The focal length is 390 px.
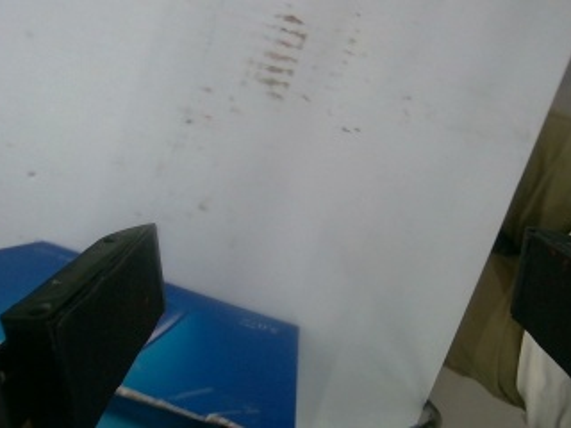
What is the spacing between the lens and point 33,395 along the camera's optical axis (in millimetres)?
62

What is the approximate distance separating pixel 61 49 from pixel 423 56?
0.31 metres

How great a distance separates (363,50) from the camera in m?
0.33

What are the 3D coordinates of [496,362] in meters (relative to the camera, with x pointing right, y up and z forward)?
(0.241, -0.170, 0.430)

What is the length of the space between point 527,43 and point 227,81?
0.854ft

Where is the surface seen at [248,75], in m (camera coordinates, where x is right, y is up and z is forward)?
(-0.031, 0.118, 0.333)

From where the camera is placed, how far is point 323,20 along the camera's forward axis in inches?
12.94

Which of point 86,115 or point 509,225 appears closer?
point 86,115

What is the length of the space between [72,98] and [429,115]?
1.013 ft

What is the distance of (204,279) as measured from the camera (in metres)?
0.35

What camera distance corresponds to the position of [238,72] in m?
0.33

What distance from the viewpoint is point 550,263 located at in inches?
3.12

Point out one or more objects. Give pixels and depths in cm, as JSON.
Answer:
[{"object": "white sheet", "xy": [277, 161], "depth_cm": 33.8}, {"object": "box", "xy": [215, 357], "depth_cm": 24.7}]

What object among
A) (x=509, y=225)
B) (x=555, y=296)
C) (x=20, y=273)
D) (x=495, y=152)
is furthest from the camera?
(x=509, y=225)

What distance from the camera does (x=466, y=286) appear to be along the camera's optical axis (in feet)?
1.13

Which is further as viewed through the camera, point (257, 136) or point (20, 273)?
point (257, 136)

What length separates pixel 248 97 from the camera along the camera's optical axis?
33.4 cm

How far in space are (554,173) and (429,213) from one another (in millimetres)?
211
